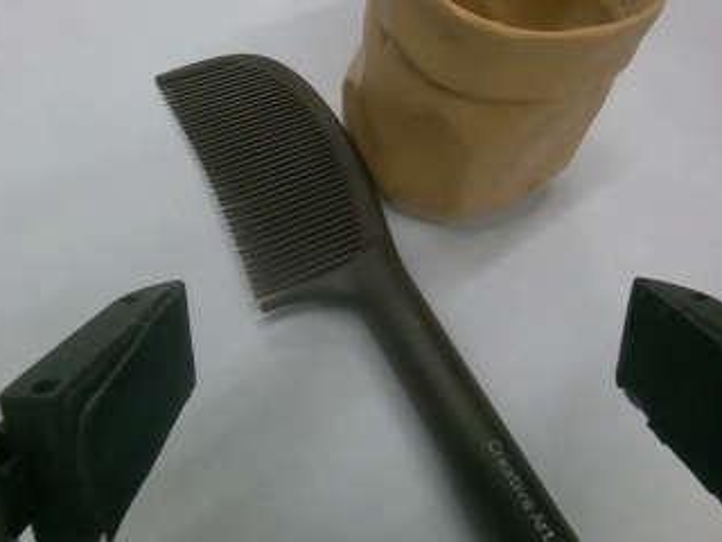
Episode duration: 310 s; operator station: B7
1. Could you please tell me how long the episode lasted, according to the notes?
The episode lasted 310 s.
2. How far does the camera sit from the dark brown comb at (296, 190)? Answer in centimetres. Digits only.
15.9
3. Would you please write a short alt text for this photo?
A comb with a long handle lies beside an open-topped container, between two dark gripper fingers.
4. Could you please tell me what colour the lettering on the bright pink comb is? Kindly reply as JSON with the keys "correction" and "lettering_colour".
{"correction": "The comb is dark brown, not bright pink.", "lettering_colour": "light grey"}
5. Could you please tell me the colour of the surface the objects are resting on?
White or very light grey
